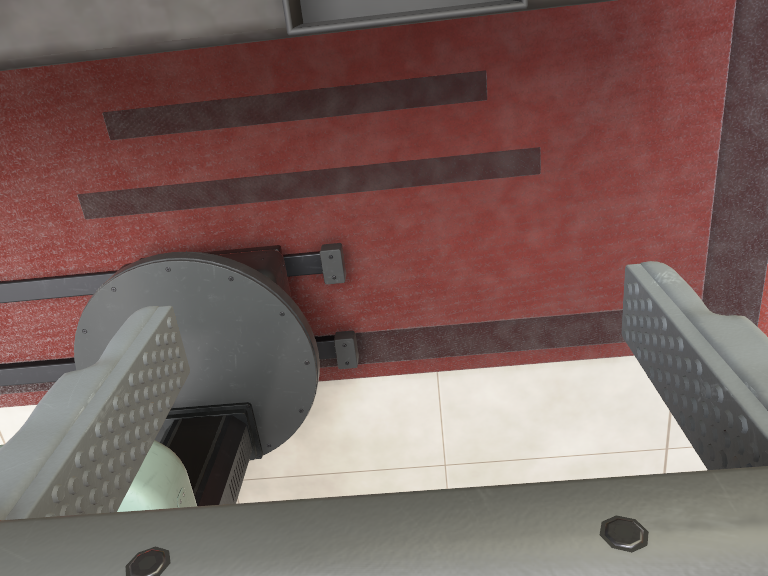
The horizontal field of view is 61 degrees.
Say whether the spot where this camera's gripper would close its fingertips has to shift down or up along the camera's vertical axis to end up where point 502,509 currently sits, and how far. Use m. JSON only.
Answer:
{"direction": "down", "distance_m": 0.016}

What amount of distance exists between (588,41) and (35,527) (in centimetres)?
115.2

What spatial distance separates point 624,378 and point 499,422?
28.3 cm

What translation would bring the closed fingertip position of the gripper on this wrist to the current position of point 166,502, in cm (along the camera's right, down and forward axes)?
(-23.6, 22.1, 53.0)

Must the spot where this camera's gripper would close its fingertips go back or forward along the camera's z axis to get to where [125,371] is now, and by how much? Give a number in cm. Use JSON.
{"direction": "back", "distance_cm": 2.9}

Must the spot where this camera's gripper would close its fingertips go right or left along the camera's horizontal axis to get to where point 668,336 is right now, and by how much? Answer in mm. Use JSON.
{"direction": "right", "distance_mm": 54}

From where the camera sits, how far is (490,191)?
46.68 inches

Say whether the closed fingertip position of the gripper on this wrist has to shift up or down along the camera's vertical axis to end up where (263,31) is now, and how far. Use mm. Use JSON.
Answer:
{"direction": "up", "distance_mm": 178}

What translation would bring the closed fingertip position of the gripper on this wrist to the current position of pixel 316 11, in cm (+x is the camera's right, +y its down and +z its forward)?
(-4.7, -18.7, 25.6)

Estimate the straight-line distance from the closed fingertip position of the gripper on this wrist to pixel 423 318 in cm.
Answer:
114.0

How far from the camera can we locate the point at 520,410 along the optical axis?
142.7cm

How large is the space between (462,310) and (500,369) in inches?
7.20

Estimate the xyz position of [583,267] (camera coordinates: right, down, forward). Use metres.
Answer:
(0.383, -0.039, 1.247)

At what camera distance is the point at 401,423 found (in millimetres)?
1447

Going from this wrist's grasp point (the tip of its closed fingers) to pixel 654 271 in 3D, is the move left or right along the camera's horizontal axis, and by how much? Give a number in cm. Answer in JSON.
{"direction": "right", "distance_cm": 5.9}

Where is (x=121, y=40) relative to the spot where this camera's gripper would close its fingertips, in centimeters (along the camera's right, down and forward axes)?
(-17.9, -17.3, 27.0)

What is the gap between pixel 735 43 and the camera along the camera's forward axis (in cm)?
108.0

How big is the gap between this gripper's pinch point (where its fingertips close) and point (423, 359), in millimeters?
1209

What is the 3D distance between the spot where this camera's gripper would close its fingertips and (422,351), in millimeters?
1190

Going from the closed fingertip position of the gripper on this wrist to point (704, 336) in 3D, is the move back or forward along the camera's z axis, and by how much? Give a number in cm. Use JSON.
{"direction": "back", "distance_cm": 4.1}
